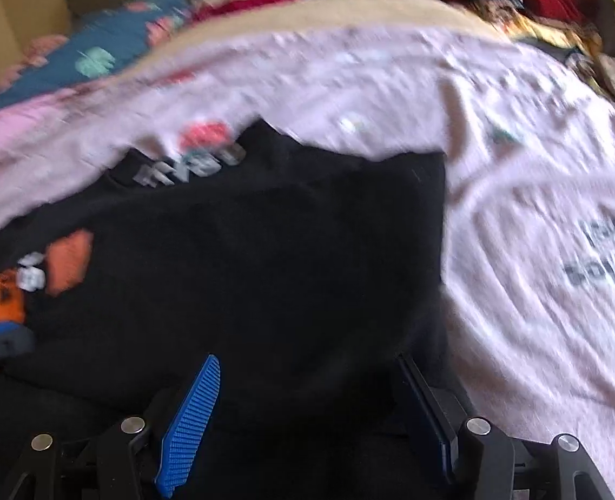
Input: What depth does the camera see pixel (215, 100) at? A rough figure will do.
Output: about 36cm
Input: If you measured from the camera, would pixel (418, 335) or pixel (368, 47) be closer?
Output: pixel (418, 335)
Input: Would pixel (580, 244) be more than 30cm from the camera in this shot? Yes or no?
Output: no
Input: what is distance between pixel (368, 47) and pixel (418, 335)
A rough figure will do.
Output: about 46cm
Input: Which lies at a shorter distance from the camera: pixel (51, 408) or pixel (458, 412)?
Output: pixel (458, 412)
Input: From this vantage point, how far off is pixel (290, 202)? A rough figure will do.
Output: about 20cm
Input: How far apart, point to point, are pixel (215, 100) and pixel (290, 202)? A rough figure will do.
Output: about 24cm
